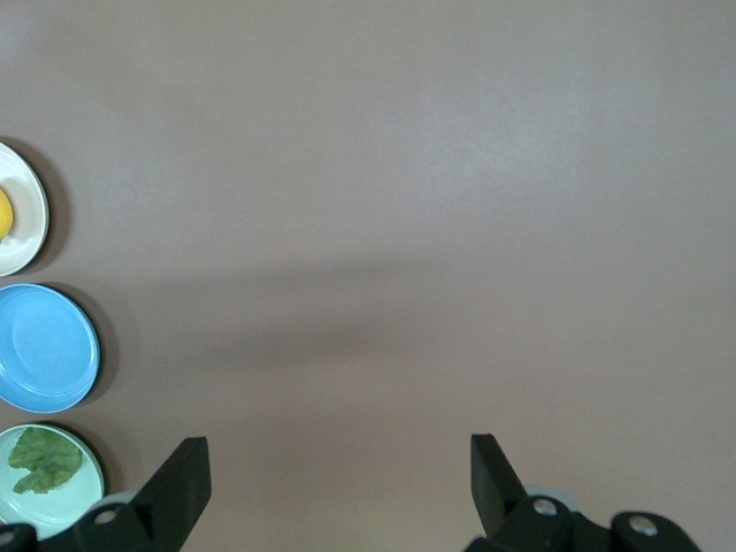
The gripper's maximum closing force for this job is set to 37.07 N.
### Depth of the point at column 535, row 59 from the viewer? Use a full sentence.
In this image, the depth of the point at column 535, row 59 is roughly 53.5cm.

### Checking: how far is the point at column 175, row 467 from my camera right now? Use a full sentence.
The camera's distance to the point at column 175, row 467 comes out to 12.6cm.

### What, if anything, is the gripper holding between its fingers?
Nothing

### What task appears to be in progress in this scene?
Sorting or serving food on dishes

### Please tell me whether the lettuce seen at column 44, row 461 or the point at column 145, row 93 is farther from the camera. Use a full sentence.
Looking at the lettuce seen at column 44, row 461 and the point at column 145, row 93, the one further back is the lettuce seen at column 44, row 461.

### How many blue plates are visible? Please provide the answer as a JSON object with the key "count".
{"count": 1}

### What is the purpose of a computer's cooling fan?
A cooling fan moves air through the computer to carry heat away from its components.

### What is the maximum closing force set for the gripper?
37.07 N

